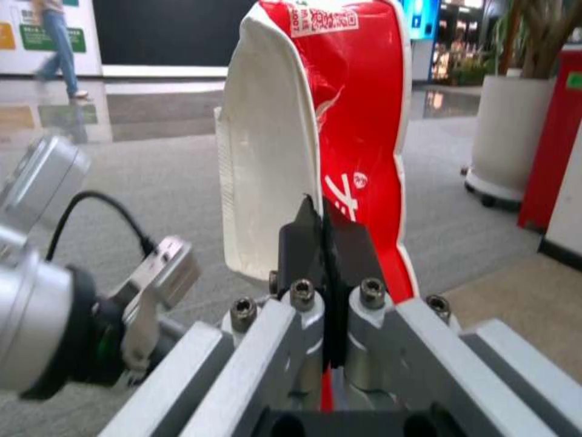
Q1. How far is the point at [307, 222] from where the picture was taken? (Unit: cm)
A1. Depth: 11.5cm.

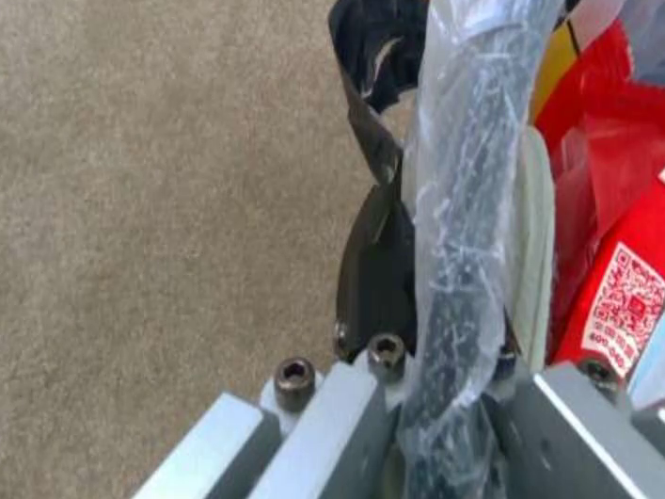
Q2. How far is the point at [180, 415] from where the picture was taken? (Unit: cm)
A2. Depth: 35.6cm.

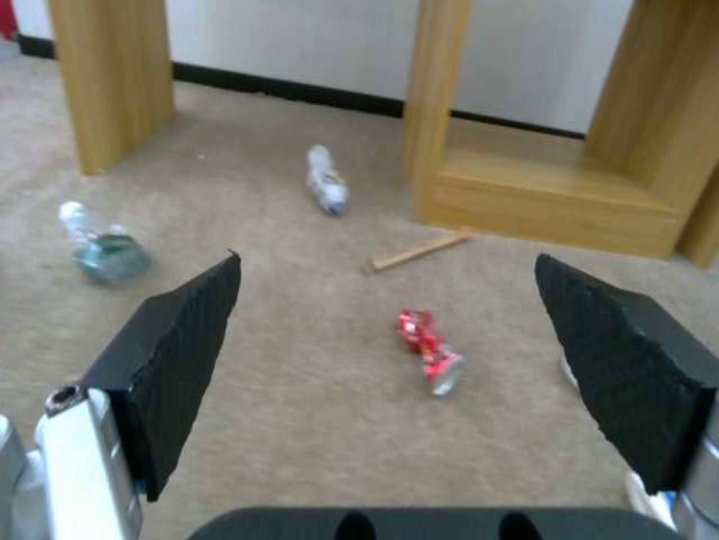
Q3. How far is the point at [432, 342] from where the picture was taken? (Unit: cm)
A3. Depth: 46.7cm.

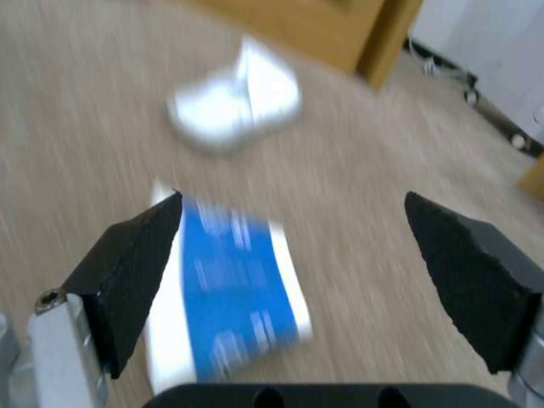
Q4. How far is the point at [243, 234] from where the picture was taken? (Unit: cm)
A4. Depth: 23.8cm.

